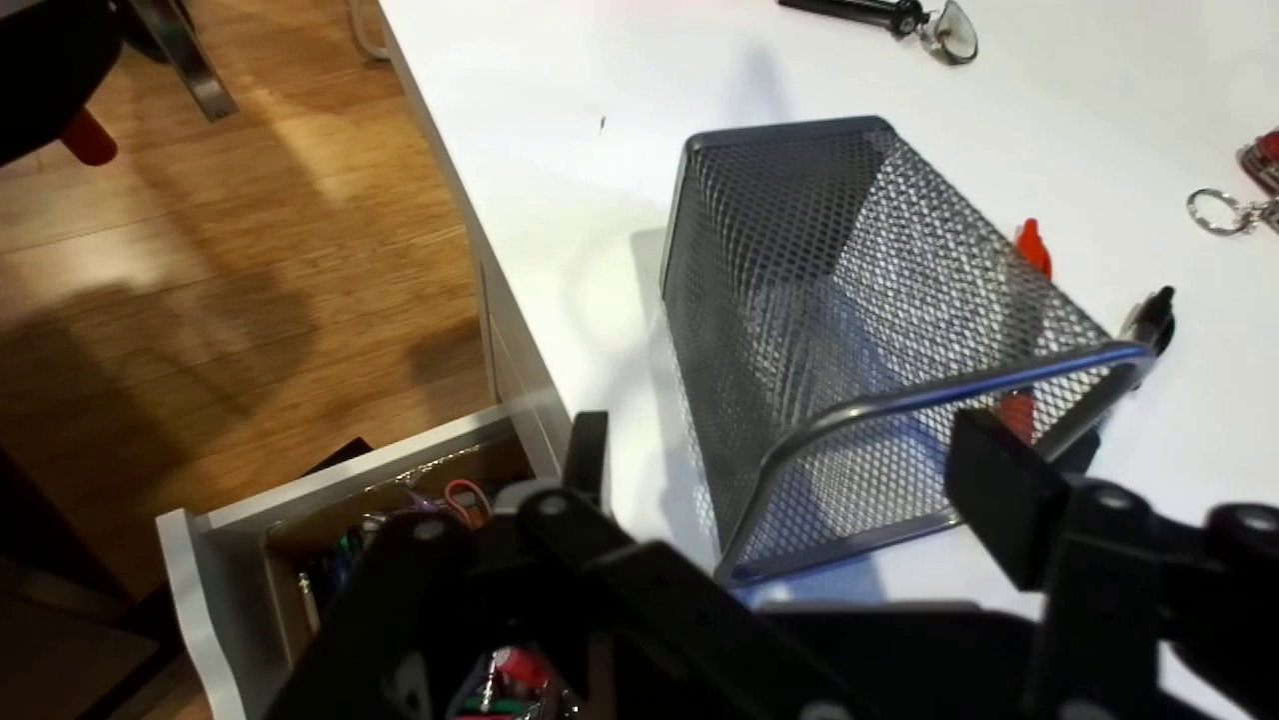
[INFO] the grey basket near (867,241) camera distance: 224 millimeters
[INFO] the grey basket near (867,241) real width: 120 millimeters
